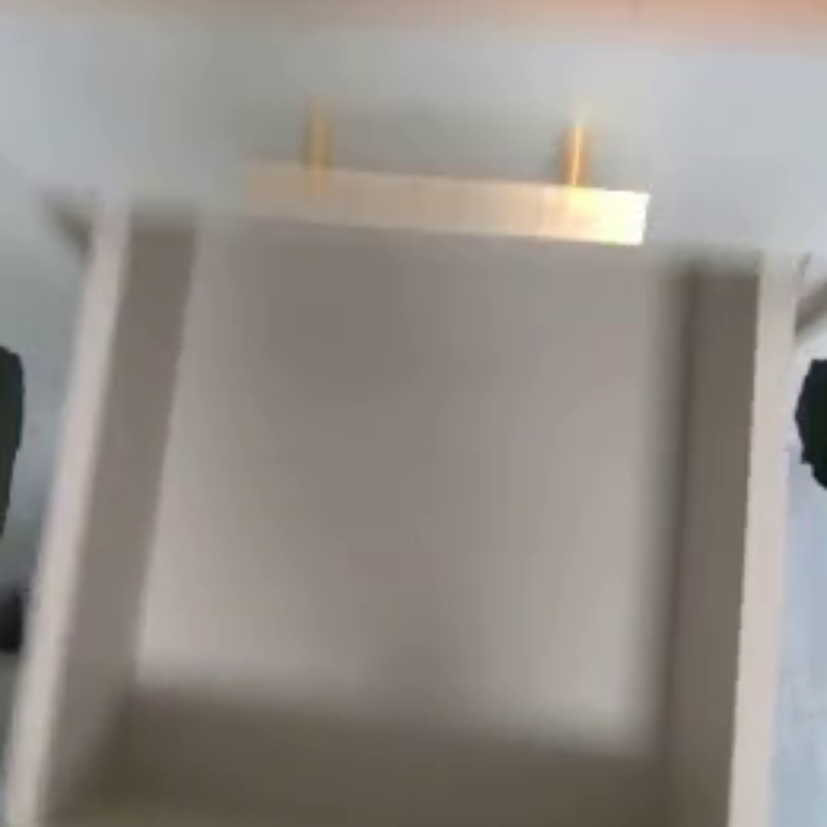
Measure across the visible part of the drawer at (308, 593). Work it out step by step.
Physical size ≈ 35.6 cm
Opposite edges: (39, 575), (778, 626)
Apparent size = √((778 - 39)² + (626 - 575)²) = 741 px
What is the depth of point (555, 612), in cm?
63.4
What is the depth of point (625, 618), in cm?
63.0
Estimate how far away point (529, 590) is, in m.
0.639
